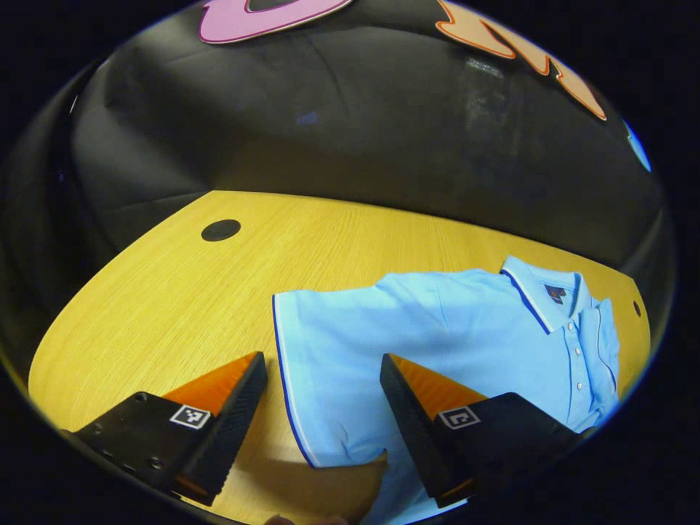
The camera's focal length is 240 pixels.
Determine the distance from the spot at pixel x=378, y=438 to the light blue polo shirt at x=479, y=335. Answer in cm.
Somewhere around 11.0 cm.
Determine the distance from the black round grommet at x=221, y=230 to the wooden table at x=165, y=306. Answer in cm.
Somewhere around 12.7 cm.
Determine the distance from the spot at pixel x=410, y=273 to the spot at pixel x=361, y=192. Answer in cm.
Somewhere around 16.5 cm.
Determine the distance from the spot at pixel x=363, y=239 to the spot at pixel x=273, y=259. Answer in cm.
Somewhere around 9.4 cm.
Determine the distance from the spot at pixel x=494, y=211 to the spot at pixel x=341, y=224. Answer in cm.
Somewhere around 21.9 cm.
